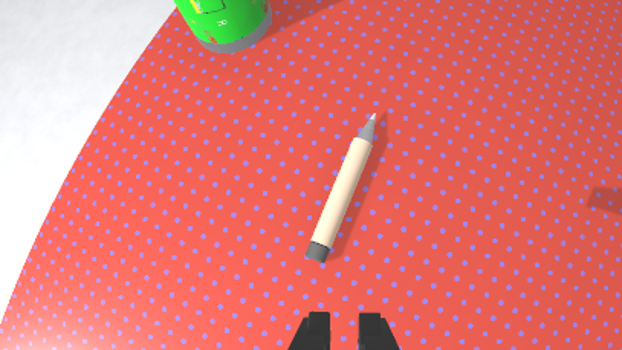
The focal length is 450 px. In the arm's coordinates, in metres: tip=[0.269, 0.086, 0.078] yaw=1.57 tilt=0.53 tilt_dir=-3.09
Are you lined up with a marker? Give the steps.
Marker: at (341, 193)
Going straight down, the gripper lands at: (351, 308)
Error right in the image: about -0.007 m
Error up in the image: about 0.072 m
Image right, in the arm's axes = (cos(yaw), sin(yaw)) = (cos(1.57), sin(1.57)) = (0.001, 1.000)
Image up, in the arm's axes = (-sin(yaw), cos(yaw)) = (-1.000, 0.001)
Move = error right * image right + error up * image up = -0.007 * (0.001, 1.000) + 0.072 * (-1.000, 0.001) = (-0.072, -0.007) m
Target = tip + move = (0.269, 0.086) + (-0.072, -0.007) = (0.197, 0.079) m
Length of the move = sqrt((-0.072)^2 + (-0.007)^2) = 0.072 m
Lined up (within 0.02 m)? 0.072 >= 0.02, so no
